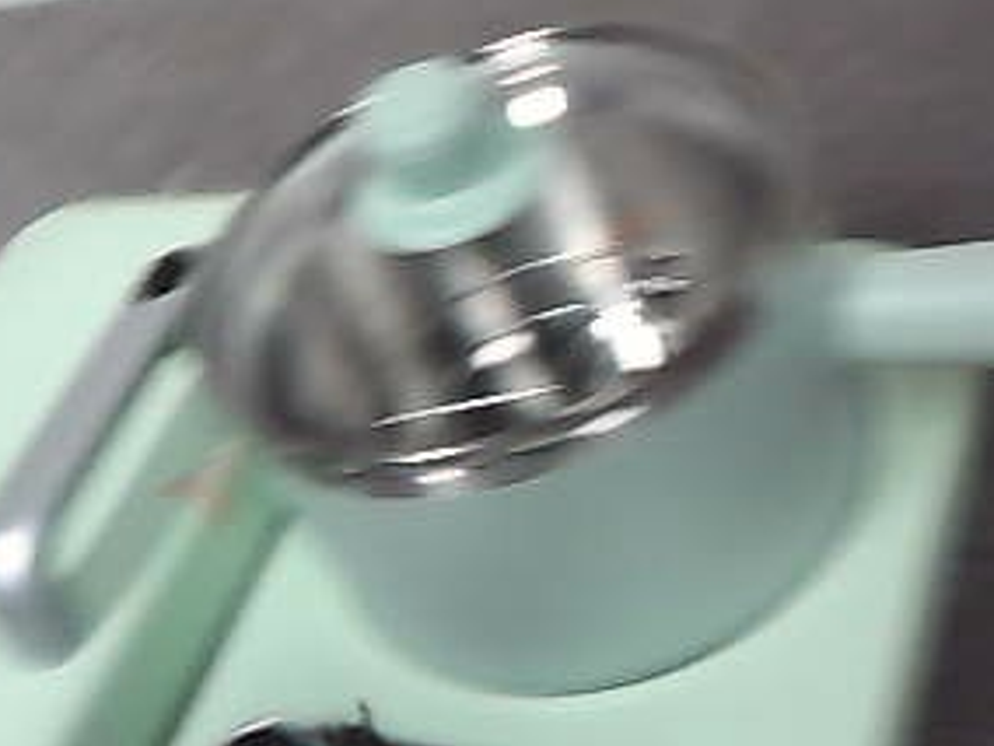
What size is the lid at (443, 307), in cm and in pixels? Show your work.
Physical size ≈ 14.9 cm
Edge pixels: (277, 450), (734, 58)
Size in pixels = √((734 - 277)² + (450 - 58)²) = 602 px
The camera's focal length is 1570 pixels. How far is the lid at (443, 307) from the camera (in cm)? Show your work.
Depth = focal length · physical size / size in pixels = 1570 · 14.9 / 602 = 38.9 cm
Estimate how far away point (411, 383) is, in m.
0.397
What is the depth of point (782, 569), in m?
0.378
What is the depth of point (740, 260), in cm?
34.3
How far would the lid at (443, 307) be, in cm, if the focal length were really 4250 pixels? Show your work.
Depth = focal length · physical size / size in pixels = 4250 · 14.9 / 602 = 105.2 cm
